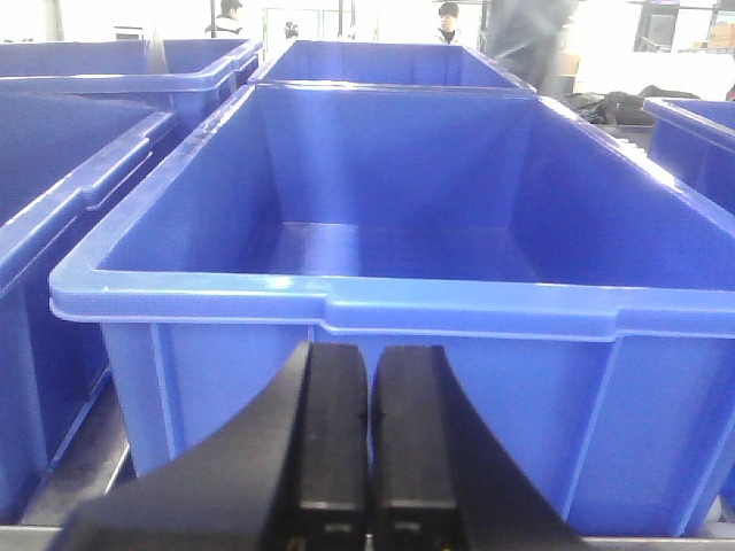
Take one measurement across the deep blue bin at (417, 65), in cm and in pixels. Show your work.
Actual size: about 33.7 cm
Endpoints: (267, 61), (504, 68)
Size in the image = sqrt((504 - 267)^2 + (68 - 61)^2) = 237 px
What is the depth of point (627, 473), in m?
0.28
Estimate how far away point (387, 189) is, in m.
0.67
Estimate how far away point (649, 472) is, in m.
0.28
